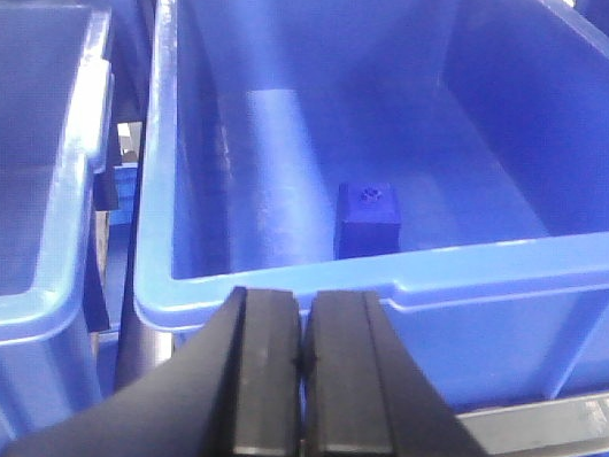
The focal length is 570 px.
camera to pixel (36, 105) distance pls
In cm, please. Leave out the unit. 53.3
How long would a straight line from pixel (431, 306) to pixel (302, 74) be? In cm, please. Leave out the unit. 48.4
Which of pixel (546, 9) and pixel (403, 153) is at the greater distance from the camera? pixel (403, 153)
how far away is pixel (302, 74) from the camera in this shot
In cm, please. Leave out the unit. 69.3
Is pixel (454, 99) located more distant from the camera compared to pixel (408, 287)? yes
Is it more than 50 cm from the camera to pixel (431, 306)? no
Estimate the true distance between pixel (546, 9) and pixel (36, 105). In cm, please. Leave out the unit. 47.3
Measure pixel (403, 153) to pixel (408, 287), straight line. In cm, please. Leave out the unit. 37.0
